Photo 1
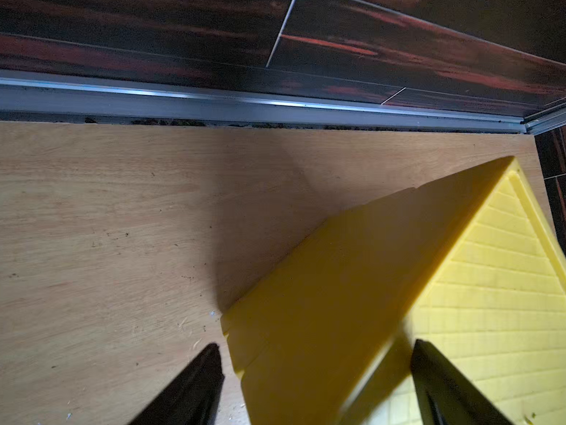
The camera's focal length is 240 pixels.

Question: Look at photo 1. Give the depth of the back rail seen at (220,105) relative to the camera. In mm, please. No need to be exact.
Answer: 330 millimeters

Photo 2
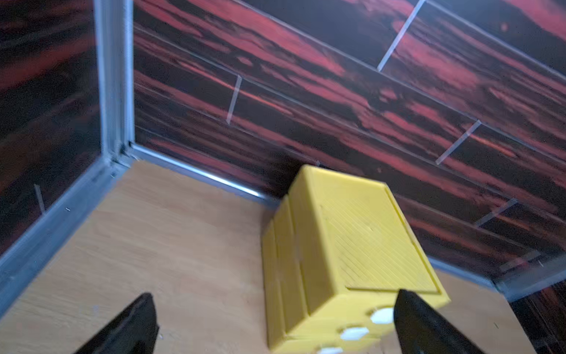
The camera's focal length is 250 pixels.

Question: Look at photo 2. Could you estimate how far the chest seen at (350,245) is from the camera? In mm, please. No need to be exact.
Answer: 341 millimeters

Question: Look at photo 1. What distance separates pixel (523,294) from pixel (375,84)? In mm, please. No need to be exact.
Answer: 318 millimeters

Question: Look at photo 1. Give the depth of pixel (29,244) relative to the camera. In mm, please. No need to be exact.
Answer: 246 millimeters

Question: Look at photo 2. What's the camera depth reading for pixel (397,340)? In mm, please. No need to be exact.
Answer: 81 millimeters

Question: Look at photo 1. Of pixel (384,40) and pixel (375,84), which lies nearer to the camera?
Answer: Pixel (384,40)

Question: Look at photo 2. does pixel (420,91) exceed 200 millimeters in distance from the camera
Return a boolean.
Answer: True

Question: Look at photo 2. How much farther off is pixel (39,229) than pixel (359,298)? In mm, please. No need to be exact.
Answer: 119 millimeters

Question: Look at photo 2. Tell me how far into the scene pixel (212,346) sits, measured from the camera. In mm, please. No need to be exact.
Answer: 398 millimeters

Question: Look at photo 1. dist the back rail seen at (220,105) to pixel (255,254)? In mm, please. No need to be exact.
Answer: 186 millimeters

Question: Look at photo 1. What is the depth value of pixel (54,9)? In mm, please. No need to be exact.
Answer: 211 millimeters

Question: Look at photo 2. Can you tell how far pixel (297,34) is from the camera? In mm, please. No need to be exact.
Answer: 398 millimeters

